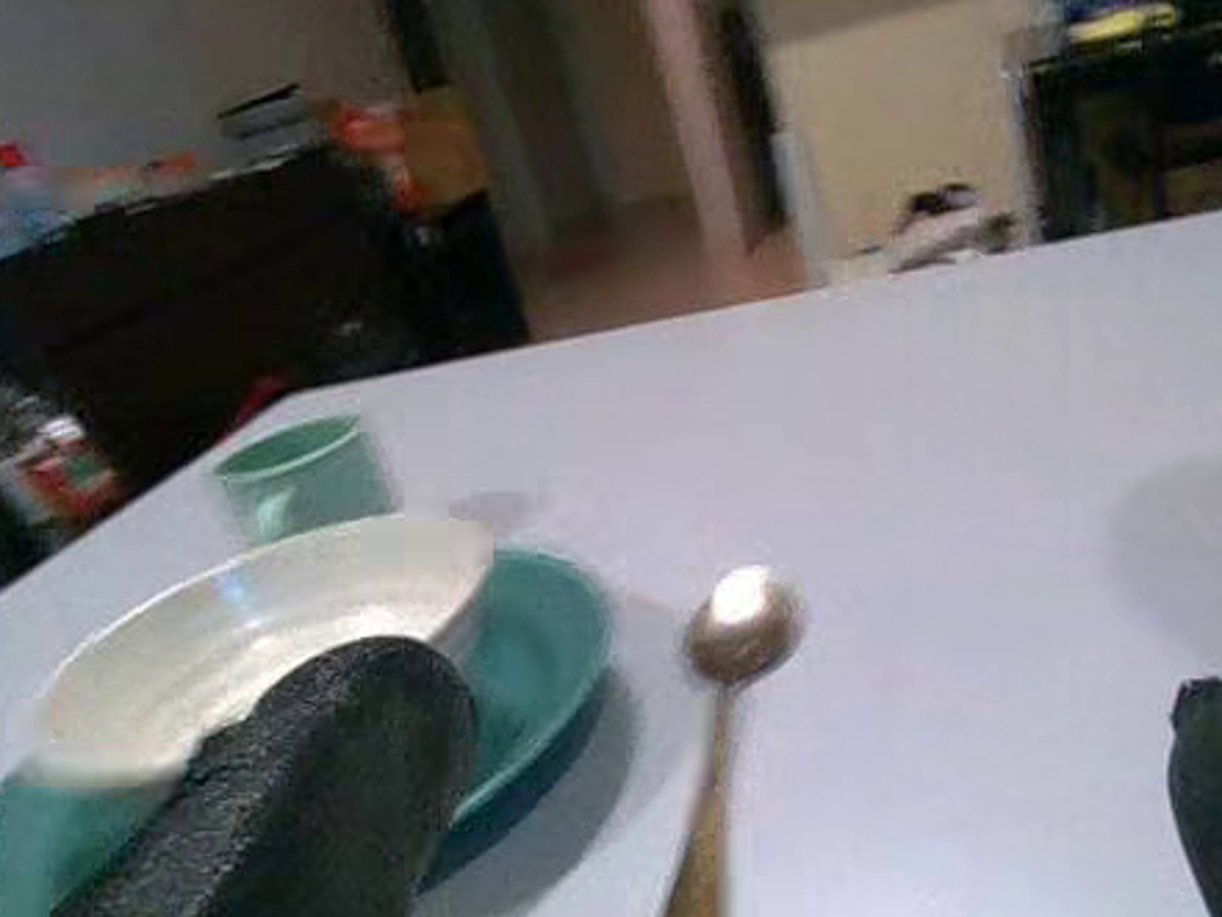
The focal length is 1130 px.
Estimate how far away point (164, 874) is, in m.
0.064
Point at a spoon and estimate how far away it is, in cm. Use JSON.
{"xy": [744, 635], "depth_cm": 39.8}
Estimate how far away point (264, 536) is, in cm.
50.4
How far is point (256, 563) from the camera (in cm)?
41.5
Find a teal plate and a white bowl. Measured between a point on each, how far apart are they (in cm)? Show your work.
Teal plate: pixel (40, 843), depth ≈ 36.3 cm
White bowl: pixel (181, 666), depth ≈ 39.9 cm
Gap in the image plane ≈ 6.3 cm
Depth gap = 39.9 − 36.3 = 3.6 cm
Straight-line distance = √(gap in the image plane² + depth gap²) = √(6.3² + 3.6²) = 7.3 cm
